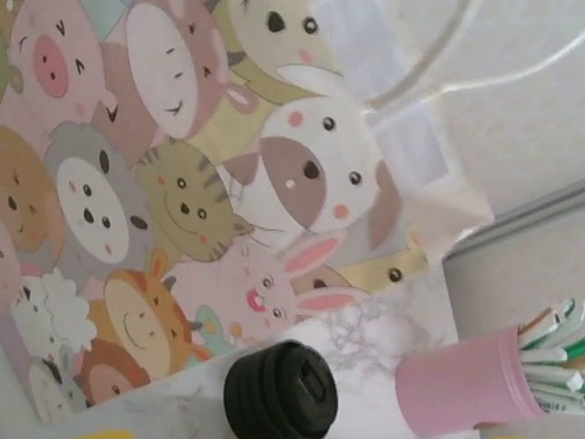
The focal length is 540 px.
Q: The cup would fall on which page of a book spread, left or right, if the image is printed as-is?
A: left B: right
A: B
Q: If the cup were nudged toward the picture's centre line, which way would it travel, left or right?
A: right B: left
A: B
